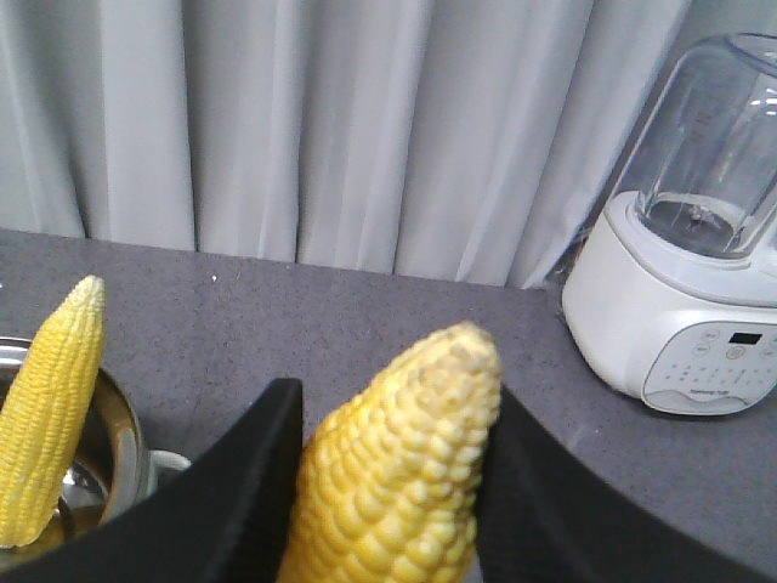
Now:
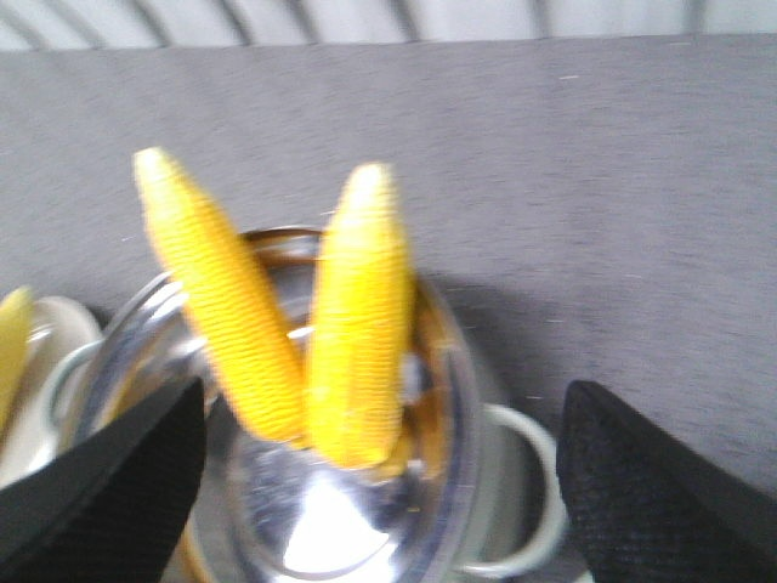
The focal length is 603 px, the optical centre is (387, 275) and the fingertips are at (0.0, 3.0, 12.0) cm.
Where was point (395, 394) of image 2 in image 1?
[65, 465]
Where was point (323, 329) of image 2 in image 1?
[17, 397]
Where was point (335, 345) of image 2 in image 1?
[26, 410]
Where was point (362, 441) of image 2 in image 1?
[26, 511]
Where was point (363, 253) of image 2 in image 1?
[68, 336]
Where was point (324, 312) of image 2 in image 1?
[22, 383]
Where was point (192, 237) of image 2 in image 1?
out of view
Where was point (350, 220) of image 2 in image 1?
[64, 312]
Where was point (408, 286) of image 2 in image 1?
[95, 370]
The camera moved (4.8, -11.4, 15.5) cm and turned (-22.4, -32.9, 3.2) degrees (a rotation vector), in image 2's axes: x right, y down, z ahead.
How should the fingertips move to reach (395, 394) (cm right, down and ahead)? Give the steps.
Match in image 1: (65, 465)
Lens distortion: small
Without the rotation = (65, 465) rotated by (22.4, 32.9, -3.2) degrees = (449, 216)
Parallax in y = 216 − 394 = -178 px
Pixels from centre = 216 − 275 = -59 px
Depth = (focal length × move down − pixels from centre × move ahead) ÷ parallax = (603 × (-11.4) − (-59) × 15.5) ÷ (-178) = (-6874.2 − (-914.5)) ÷ (-178) = -5959.7 ÷ (-178) = 33.5 cm
Right of the camera = (x − centre x) × depth ÷ focal length = (395 − 387) × 33.5 ÷ 603 = 0.4 cm
Down from the camera = (y − centre y) × depth ÷ focal length = (394 − 275) × 33.5 ÷ 603 = 6.6 cm
Offset = (right, down, depth) − fingertips = (0.4, 6.6, 33.5) − (0.0, 3.0, 12.0) = (0.4, 3.6, 21.5) cm
Between the fingers? no
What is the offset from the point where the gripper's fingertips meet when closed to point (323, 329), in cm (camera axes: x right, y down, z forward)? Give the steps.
Match in image 1: (17, 397)
Lens distortion: small
Without the rotation = (17, 397) rotated by (22.4, 32.9, -3.2) degrees = (405, 160)
Parallax in y = 160 − 329 = -169 px
Pixels from centre = 160 − 275 = -115 px
Depth = (focal length × move down − pixels from centre × move ahead) ÷ parallax = (603 × (-11.4) − (-115) × 15.5) ÷ (-169) = (-6874.2 − (-1782.5)) ÷ (-169) = -5091.7 ÷ (-169) = 30.1 cm
Right of the camera = (x − centre x) × depth ÷ focal length = (323 − 387) × 30.1 ÷ 603 = -3.2 cm
Down from the camera = (y − centre y) × depth ÷ focal length = (329 − 275) × 30.1 ÷ 603 = 2.7 cm
Offset = (right, down, depth) − fingertips = (-3.2, 2.7, 30.1) − (0.0, 3.0, 12.0) = (-3.2, -0.3, 18.1) cm
Between the fingers? no
